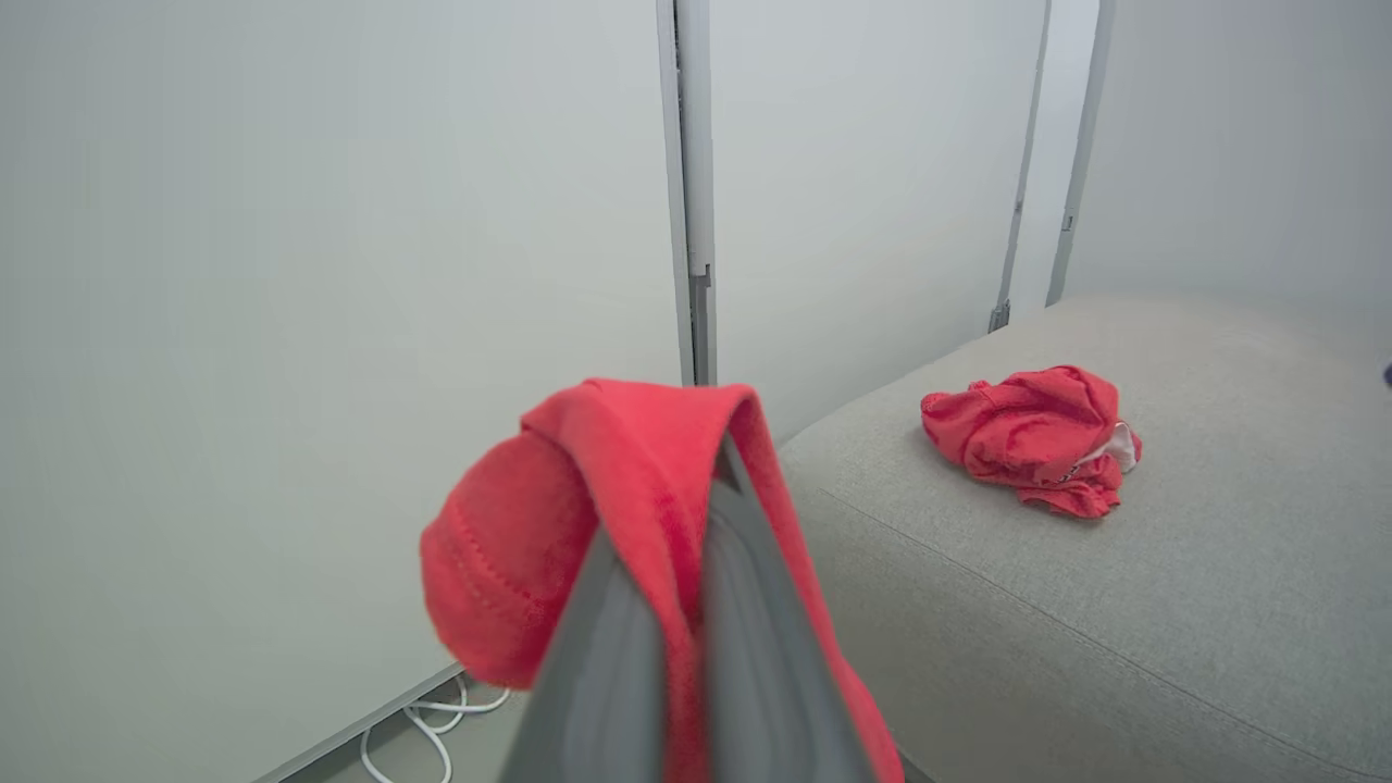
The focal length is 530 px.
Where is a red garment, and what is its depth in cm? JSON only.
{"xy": [1028, 435], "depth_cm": 45.2}
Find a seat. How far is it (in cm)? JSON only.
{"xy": [1141, 588], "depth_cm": 37.7}
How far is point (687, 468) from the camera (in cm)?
7.8
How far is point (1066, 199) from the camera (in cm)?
125.5
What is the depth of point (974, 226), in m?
1.287
